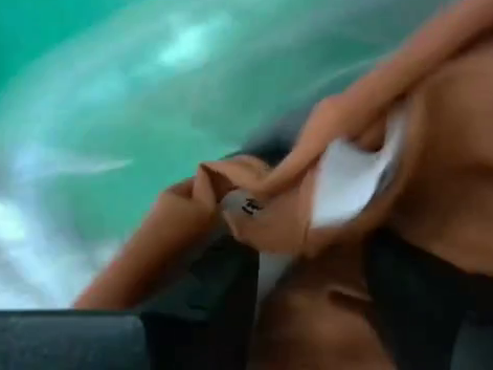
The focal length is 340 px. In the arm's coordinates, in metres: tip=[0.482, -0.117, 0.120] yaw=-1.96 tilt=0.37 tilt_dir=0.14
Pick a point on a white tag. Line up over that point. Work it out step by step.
White tag: pixel (343, 181)
Where the gripper would land: (309, 244)
Offset right in the picture ≈ 0.011 m
Offset up in the picture ≈ 0.021 m
Picture right, in the arm's axes = (cos(yaw), sin(yaw)) = (cos(-1.96), sin(-1.96)) = (-0.379, -0.925)
Picture up, in the arm's axes = (-sin(yaw), cos(yaw)) = (0.925, -0.379)
Move = offset right × picture right + offset up × picture up = 0.011 × (-0.379, -0.925) + 0.021 × (0.925, -0.379) = (0.015, -0.018) m
New position = tip + move = (0.482, -0.117) + (0.015, -0.018) = (0.497, -0.135) m
Distance to move = √(0.015² + (-0.018)²) = 0.023 m
Lined up to begin with (within 0.02 m)? 0.023 ≥ 0.02, so no
